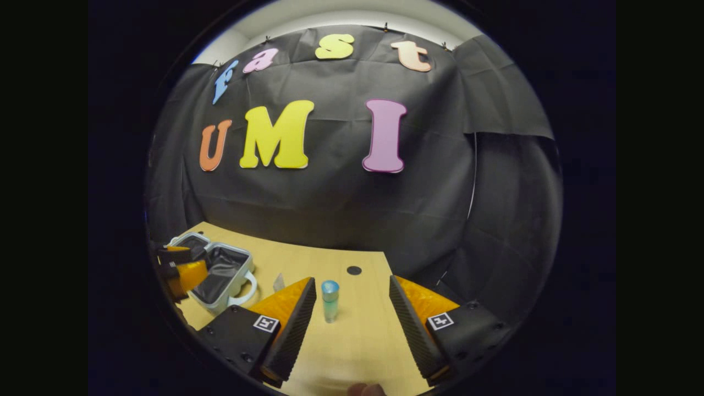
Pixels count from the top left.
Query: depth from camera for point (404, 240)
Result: Around 82.7cm
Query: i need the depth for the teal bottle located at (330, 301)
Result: Around 36.5cm
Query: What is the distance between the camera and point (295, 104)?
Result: Around 62.8cm
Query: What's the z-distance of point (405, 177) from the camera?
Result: Around 73.0cm
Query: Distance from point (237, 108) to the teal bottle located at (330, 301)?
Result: Around 101.5cm
